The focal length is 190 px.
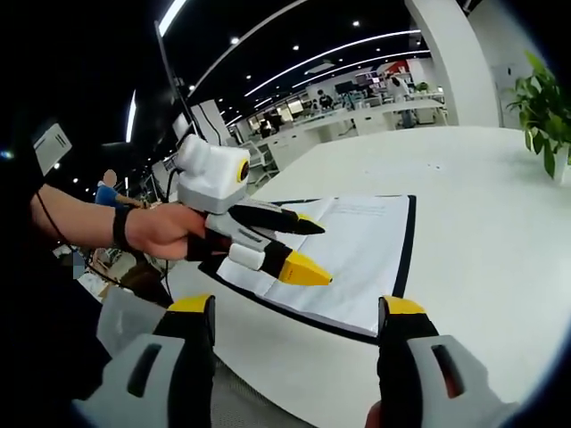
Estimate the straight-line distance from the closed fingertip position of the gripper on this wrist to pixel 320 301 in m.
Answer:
0.12

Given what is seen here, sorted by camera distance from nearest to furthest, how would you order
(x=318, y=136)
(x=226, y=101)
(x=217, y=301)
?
(x=217, y=301), (x=318, y=136), (x=226, y=101)

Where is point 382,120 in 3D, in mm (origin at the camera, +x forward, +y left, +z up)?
(1890, -1087, 1188)

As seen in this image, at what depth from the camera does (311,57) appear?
3.73 m

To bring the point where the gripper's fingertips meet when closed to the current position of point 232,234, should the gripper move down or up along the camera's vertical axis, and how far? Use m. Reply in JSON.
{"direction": "up", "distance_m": 0.047}

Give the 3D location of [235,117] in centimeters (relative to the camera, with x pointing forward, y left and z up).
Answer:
(485.7, 169.1, 301.0)

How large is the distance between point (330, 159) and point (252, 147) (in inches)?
108.34

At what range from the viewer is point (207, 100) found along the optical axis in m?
4.00

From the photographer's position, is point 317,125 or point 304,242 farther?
point 317,125

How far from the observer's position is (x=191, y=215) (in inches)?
7.03

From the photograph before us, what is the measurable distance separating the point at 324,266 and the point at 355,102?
5.98m

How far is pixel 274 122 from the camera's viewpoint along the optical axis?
4796mm

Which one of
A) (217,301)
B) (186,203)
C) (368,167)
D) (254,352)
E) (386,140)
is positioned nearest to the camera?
(186,203)

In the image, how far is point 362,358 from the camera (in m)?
0.16

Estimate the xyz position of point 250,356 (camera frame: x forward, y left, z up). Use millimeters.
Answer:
(207, 59, -192)

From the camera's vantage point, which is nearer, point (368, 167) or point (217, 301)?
point (217, 301)

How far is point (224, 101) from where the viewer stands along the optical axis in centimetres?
455.5

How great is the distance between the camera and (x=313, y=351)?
7.41 inches

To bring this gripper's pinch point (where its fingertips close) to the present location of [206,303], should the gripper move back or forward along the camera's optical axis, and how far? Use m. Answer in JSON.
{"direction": "back", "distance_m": 0.043}

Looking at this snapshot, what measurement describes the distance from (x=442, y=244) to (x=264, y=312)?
0.30 meters

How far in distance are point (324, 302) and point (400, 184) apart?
0.35 m

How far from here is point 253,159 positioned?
10.797 ft

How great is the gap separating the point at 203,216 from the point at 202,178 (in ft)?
0.13

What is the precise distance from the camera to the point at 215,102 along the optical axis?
4159mm

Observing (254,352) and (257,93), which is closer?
(254,352)

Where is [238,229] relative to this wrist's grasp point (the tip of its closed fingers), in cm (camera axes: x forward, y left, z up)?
(5.6, 5.8, 5.1)

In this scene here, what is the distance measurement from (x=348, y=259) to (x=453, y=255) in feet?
0.57
